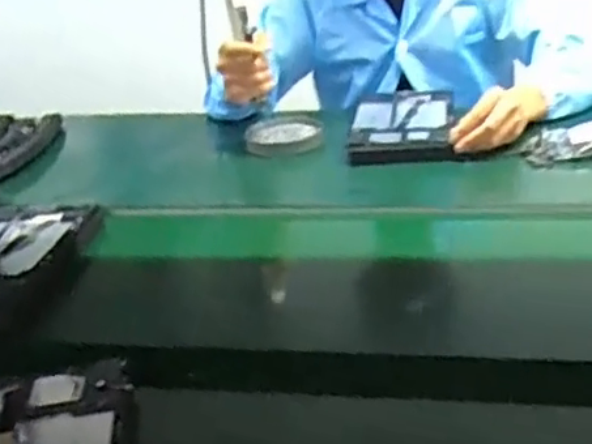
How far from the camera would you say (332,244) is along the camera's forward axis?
50.51 inches

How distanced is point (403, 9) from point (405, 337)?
565 mm

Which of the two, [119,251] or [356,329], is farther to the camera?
[356,329]

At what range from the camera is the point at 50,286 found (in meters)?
0.896

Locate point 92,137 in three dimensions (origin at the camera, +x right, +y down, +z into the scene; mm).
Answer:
(-353, -146, 1351)

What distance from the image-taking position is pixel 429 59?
128.4cm

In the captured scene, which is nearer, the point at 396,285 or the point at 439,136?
the point at 439,136

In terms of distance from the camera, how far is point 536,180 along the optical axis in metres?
1.014

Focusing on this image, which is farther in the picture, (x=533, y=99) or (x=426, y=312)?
(x=426, y=312)

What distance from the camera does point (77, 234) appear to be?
3.028 ft

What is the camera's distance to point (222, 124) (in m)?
1.279

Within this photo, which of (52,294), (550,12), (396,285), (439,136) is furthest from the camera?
(396,285)

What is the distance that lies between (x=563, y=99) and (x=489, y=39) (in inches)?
7.33

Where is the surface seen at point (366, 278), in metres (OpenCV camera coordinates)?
(0.121, 0.098, 1.334)

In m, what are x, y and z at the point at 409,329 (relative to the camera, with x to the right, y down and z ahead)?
(0.203, 0.193, 1.387)

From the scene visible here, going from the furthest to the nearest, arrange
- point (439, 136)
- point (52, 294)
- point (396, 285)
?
point (396, 285), point (439, 136), point (52, 294)

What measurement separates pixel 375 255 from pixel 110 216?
51.9 centimetres

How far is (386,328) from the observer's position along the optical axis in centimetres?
137.0

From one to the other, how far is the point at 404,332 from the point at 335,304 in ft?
0.487

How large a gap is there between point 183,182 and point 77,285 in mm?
460

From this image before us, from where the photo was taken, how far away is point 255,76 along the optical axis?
108.6cm

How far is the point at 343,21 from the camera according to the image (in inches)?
51.53

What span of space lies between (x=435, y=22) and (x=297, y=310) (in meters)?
0.523
